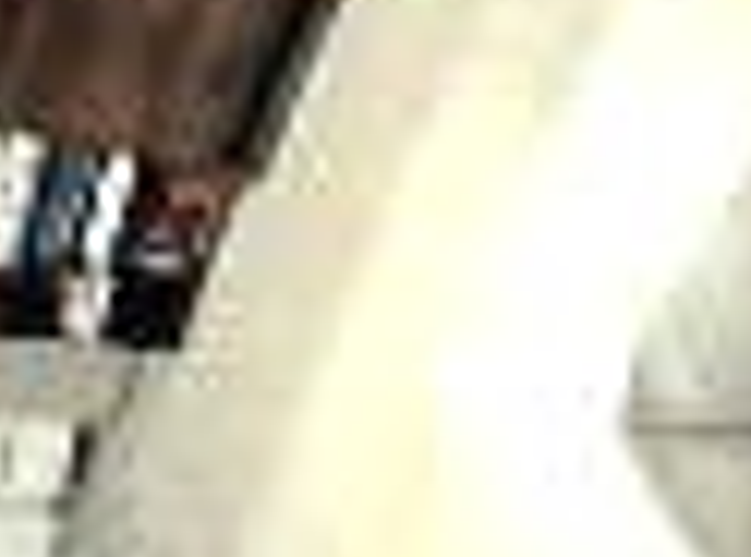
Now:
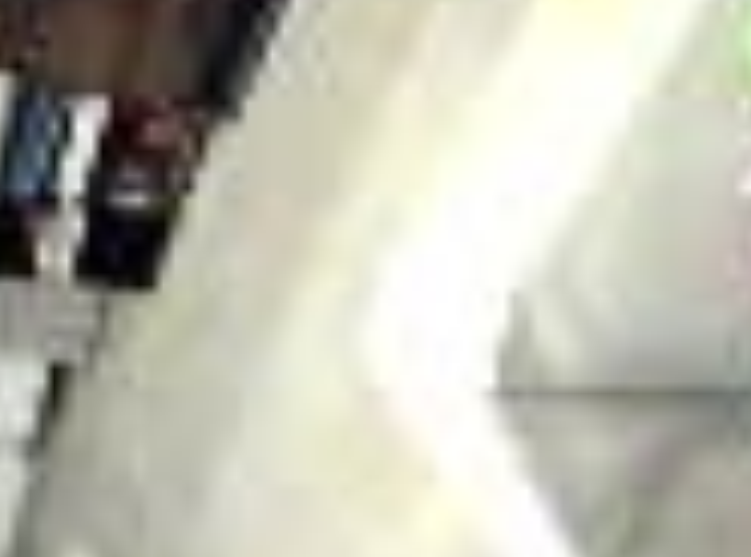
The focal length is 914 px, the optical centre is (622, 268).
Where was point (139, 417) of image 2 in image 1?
[165, 481]
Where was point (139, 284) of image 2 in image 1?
[164, 348]
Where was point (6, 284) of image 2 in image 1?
[31, 347]
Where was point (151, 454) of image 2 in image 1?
[179, 517]
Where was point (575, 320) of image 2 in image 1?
[696, 354]
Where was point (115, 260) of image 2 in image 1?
[140, 324]
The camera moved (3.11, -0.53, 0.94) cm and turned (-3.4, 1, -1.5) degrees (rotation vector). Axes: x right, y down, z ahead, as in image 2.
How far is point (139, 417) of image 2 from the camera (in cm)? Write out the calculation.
Match in image 1: (165, 481)
Lens distortion: too large to triangulate
Depth ≈ 255.3 cm
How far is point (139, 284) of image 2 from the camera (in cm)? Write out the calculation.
Match in image 1: (164, 348)
Lens distortion: too large to triangulate
Depth ≈ 250.6 cm
